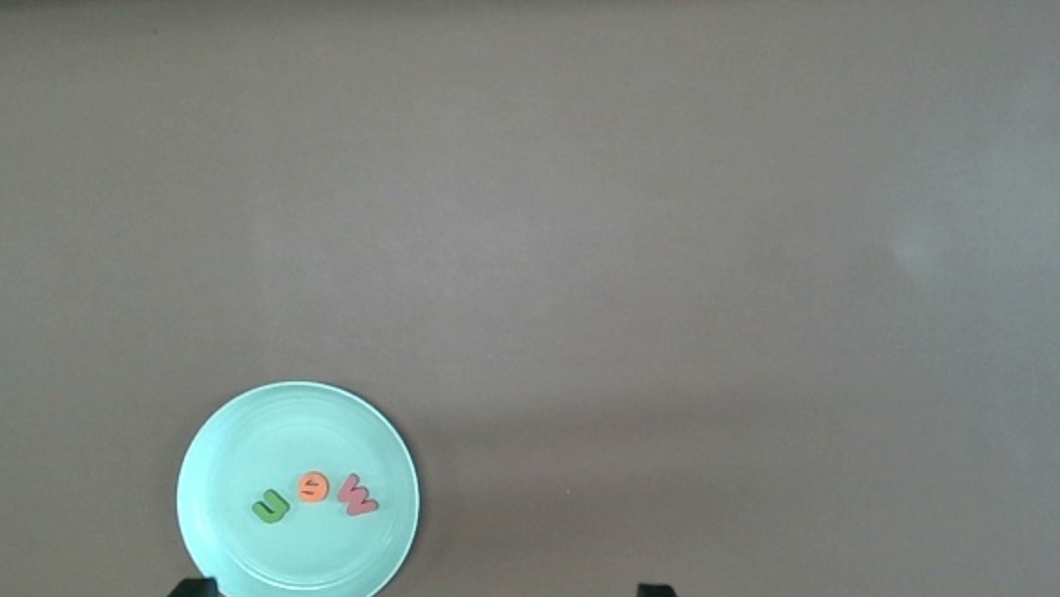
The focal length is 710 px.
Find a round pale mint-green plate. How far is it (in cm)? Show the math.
Position in the image: (290, 557)
Edge pixels: (177, 501), (418, 501)
Size in pixels = 418 - 177 = 241 px
True size ≈ 19.8 cm
Distance from the camera = focal length * true size / size in pixels = 710 * 19.8 / 241 = 58.3 cm
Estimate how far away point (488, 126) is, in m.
0.593
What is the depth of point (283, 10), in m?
0.589
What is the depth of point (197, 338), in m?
0.598
